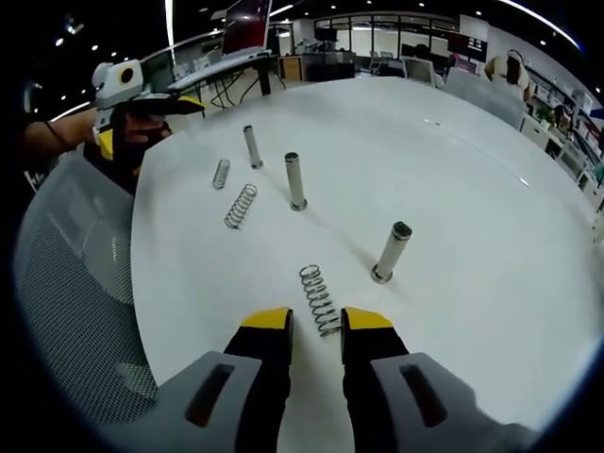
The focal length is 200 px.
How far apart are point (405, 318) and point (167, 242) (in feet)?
0.79

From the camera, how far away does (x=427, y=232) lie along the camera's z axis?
165 millimetres

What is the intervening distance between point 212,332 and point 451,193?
0.918ft

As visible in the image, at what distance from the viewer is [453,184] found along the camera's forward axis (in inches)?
8.12

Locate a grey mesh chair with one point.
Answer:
[76,284]

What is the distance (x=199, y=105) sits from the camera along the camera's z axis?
0.22 m

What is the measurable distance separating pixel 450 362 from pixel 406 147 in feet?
0.93

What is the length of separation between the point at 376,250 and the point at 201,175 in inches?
10.10

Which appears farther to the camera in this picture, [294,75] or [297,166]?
[294,75]

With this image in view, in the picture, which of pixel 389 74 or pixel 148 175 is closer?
pixel 148 175

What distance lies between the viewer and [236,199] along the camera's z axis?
21.5 cm

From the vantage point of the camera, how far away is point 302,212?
7.62 inches

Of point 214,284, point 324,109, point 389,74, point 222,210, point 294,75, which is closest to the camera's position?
point 214,284

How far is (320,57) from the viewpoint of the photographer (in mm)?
3660

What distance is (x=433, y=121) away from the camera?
0.35 m

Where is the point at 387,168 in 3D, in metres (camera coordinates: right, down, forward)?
(0.096, -0.069, 0.232)

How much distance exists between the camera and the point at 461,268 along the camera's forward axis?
13.6 cm

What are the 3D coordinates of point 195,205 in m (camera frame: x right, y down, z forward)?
(-0.140, -0.022, 0.217)
